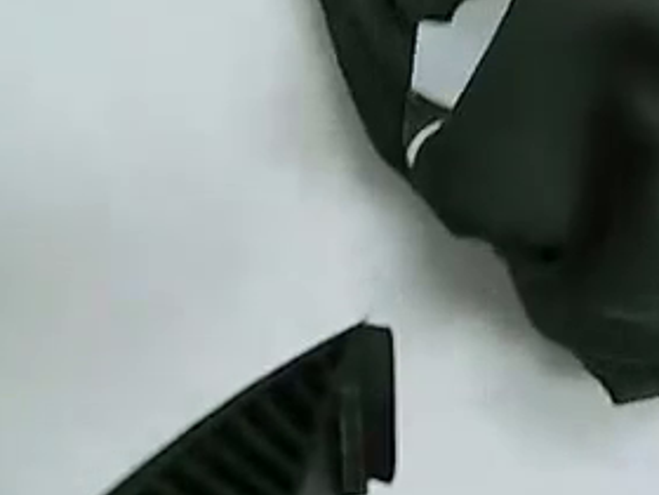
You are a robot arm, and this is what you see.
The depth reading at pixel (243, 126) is 28.0 cm.
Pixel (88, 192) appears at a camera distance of 29.2 cm.
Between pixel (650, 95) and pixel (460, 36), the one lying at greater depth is pixel (460, 36).
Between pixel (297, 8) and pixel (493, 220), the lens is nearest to pixel (493, 220).
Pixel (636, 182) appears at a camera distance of 22.2 cm.
